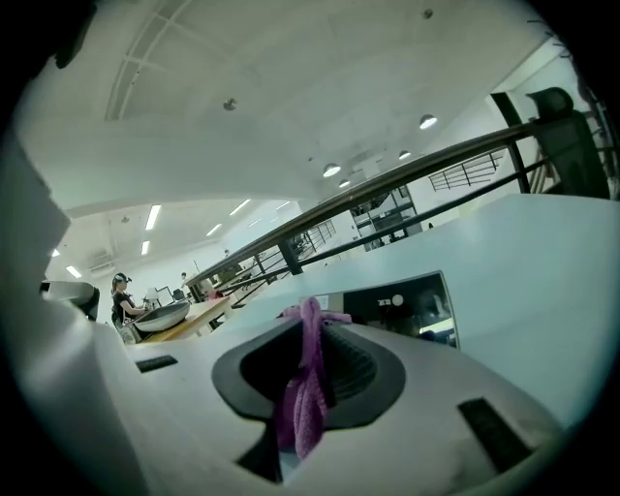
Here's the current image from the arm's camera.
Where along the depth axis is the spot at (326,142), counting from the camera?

362.6 centimeters

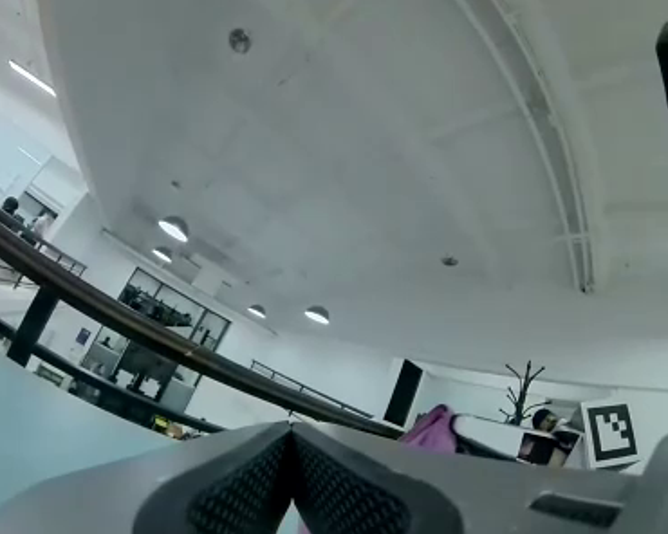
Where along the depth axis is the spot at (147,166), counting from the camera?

366.7 centimeters

